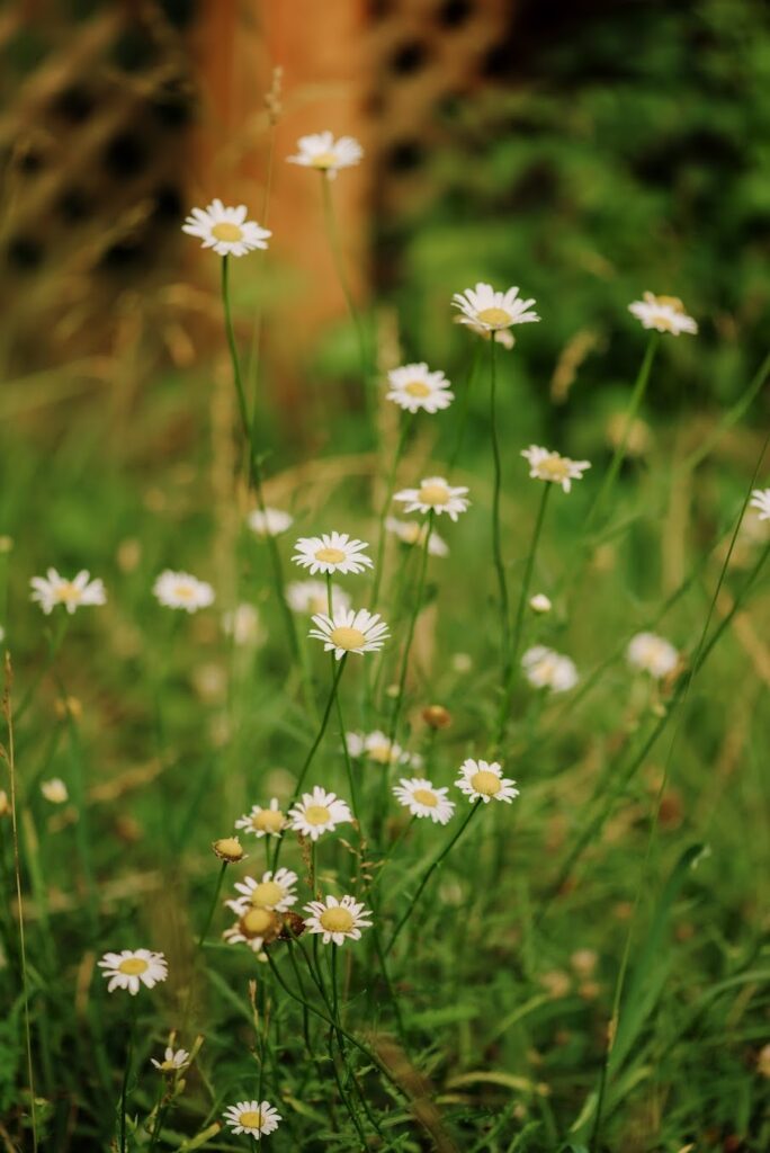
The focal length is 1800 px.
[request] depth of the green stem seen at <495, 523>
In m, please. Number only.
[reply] 0.807
